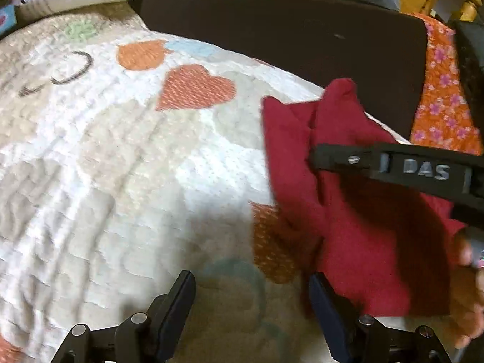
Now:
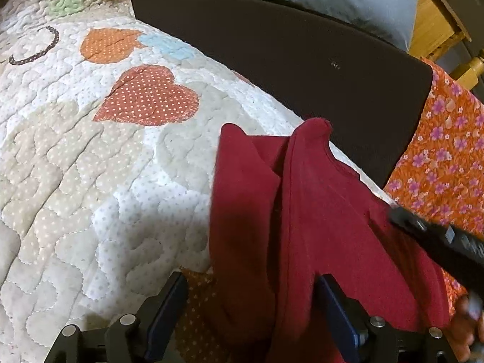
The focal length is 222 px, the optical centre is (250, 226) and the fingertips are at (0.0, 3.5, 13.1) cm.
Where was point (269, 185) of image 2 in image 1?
[309, 137]
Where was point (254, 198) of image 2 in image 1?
[299, 147]
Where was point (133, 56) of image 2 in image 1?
[167, 60]
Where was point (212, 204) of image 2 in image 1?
[266, 156]
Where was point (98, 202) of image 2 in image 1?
[178, 164]
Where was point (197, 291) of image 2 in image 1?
[265, 218]
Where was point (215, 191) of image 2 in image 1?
[266, 147]
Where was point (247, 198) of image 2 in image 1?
[294, 149]
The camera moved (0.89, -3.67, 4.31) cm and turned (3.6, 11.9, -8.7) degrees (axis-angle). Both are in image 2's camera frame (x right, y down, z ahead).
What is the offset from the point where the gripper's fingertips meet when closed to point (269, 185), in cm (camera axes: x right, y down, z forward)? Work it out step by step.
Match in image 1: (309, 137)
Lens distortion: too large to triangulate
Depth by eye ≈ 15.6 cm
Right of the camera = (x − centre x) × depth ÷ focal length = (269 − 250) × 15.6 ÷ 222 = 1.3 cm
Down from the camera = (y − centre y) × depth ÷ focal length = (185 − 226) × 15.6 ÷ 222 = -2.9 cm
Offset = (right, down, depth) − fingertips = (1.3, -2.9, 15.6) − (0.0, 3.5, 13.1) = (1.3, -6.4, 2.5) cm
Is that point where the fingertips would close? no
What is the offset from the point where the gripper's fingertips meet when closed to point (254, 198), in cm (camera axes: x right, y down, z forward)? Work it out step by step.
Match in image 1: (299, 147)
Lens distortion: too large to triangulate
Depth by eye ≈ 14.9 cm
Right of the camera = (x − centre x) × depth ÷ focal length = (254 − 250) × 14.9 ÷ 222 = 0.3 cm
Down from the camera = (y − centre y) × depth ÷ focal length = (198 − 226) × 14.9 ÷ 222 = -1.9 cm
Offset = (right, down, depth) − fingertips = (0.3, -1.9, 14.9) − (0.0, 3.5, 13.1) = (0.3, -5.4, 1.8) cm
Is that point where the fingertips would close? no
